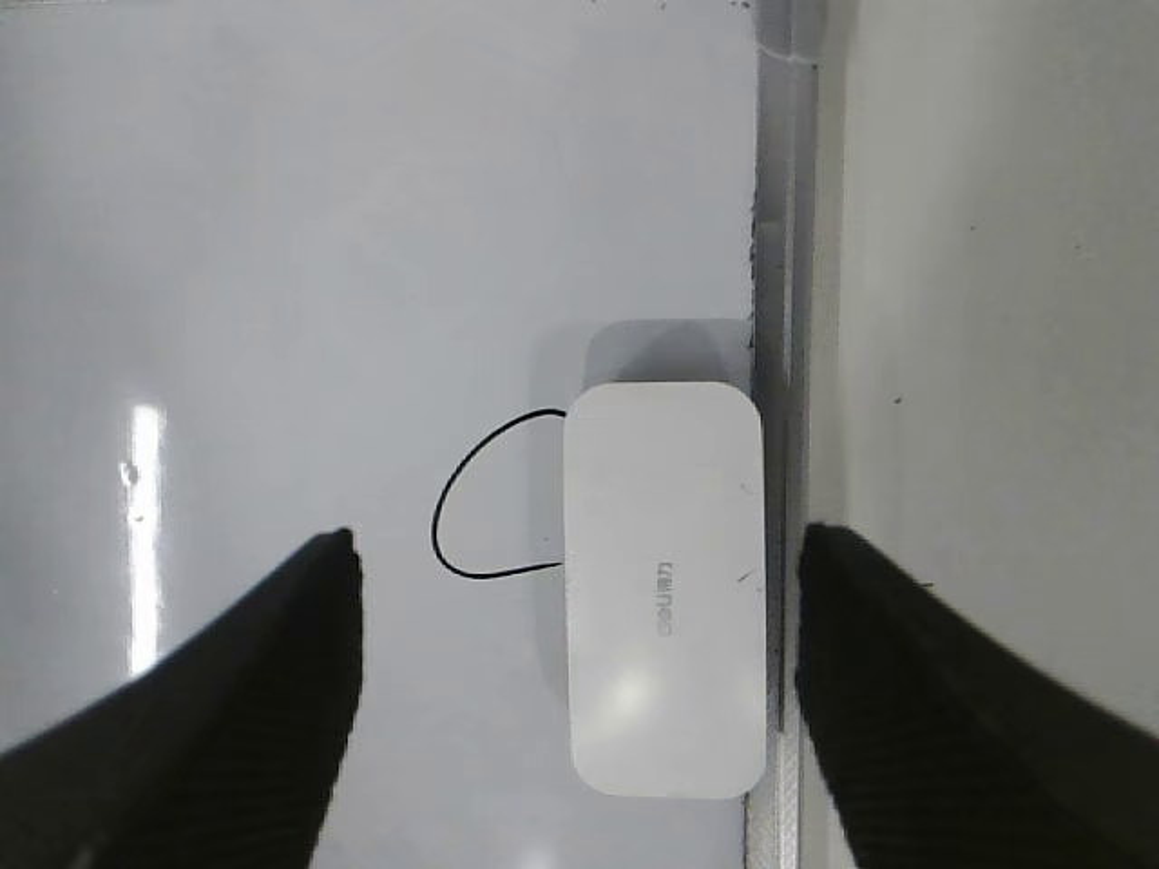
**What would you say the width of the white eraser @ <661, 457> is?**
It's about 62mm across.

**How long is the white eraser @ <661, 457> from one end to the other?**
That's around 132mm.

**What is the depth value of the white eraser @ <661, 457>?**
277mm or so.

